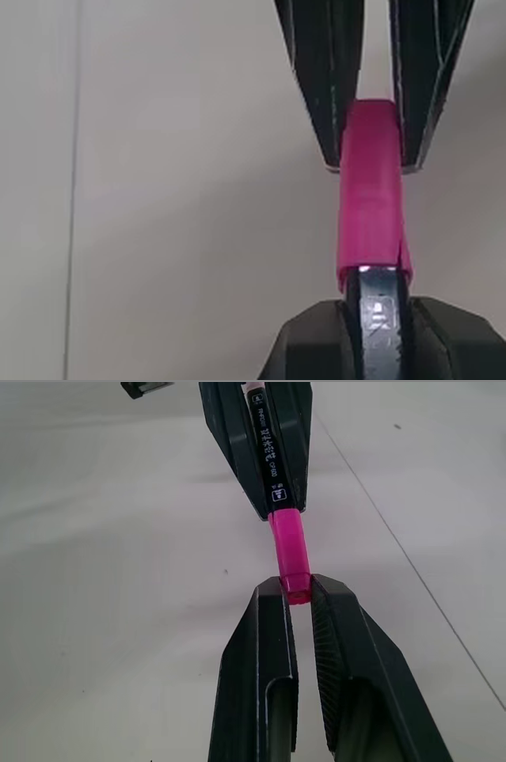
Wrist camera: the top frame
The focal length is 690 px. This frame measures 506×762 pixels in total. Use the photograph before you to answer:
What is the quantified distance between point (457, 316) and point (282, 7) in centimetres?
6.0

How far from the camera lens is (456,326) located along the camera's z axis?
81 mm

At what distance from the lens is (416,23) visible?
111 mm

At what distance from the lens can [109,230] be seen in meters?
0.339

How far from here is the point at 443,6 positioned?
0.361 ft

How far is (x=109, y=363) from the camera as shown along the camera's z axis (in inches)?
11.50

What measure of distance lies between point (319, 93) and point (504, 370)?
6.5cm

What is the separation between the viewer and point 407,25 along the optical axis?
11.2 centimetres

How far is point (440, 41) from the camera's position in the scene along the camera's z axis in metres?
0.111

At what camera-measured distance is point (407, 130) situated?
0.381 ft

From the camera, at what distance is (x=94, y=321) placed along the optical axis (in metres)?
0.311

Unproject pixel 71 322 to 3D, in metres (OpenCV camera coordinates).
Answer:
(-0.083, 0.061, 0.318)

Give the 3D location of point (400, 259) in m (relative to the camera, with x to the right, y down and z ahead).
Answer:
(0.021, 0.010, 0.097)

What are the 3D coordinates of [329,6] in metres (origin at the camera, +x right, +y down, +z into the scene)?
(0.013, -0.031, 0.120)

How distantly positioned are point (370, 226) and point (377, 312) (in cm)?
1.6
